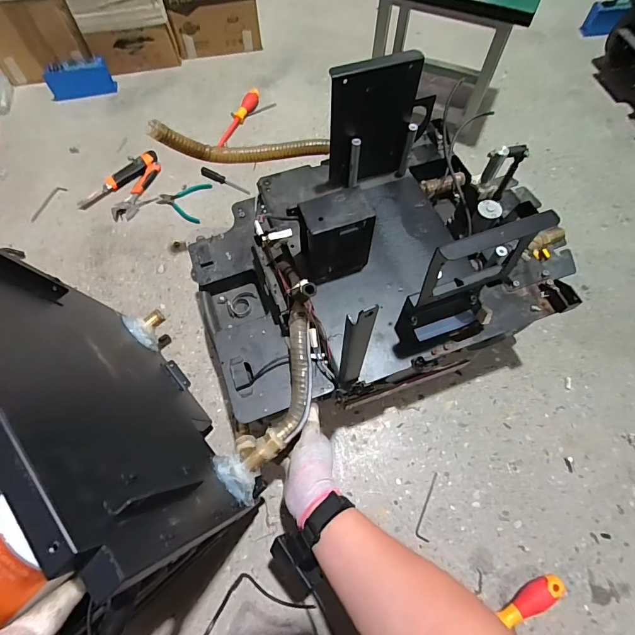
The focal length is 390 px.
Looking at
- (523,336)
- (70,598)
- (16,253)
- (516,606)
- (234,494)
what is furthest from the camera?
(16,253)

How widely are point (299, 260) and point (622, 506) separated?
0.648 metres

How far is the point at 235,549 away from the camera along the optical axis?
59.8cm

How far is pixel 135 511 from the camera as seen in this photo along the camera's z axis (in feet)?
0.975

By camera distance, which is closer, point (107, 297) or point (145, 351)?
point (145, 351)

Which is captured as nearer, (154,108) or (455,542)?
(455,542)

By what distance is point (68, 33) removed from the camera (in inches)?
40.28

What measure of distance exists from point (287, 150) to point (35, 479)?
1.999ft

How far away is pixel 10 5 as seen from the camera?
953 millimetres

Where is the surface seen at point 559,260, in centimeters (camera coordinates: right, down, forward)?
(43.9, -10.3, 70.3)

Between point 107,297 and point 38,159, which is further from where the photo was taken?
point 38,159

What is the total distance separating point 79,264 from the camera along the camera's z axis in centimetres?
82.3

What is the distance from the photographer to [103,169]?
0.958 metres

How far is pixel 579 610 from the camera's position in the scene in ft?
1.828

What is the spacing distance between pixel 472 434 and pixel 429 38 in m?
1.105

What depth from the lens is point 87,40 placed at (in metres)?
1.027

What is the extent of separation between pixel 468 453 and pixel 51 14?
1.404m

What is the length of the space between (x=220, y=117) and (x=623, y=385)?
1087 mm

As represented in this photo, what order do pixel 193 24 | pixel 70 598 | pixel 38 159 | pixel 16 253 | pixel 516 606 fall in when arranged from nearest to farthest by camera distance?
1. pixel 70 598
2. pixel 516 606
3. pixel 16 253
4. pixel 38 159
5. pixel 193 24

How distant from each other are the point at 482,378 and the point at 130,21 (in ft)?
4.020

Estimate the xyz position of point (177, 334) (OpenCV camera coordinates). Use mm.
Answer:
(-274, 34, 759)

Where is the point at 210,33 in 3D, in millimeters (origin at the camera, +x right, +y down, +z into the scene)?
(-303, -803, 1095)

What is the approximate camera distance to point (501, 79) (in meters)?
1.040
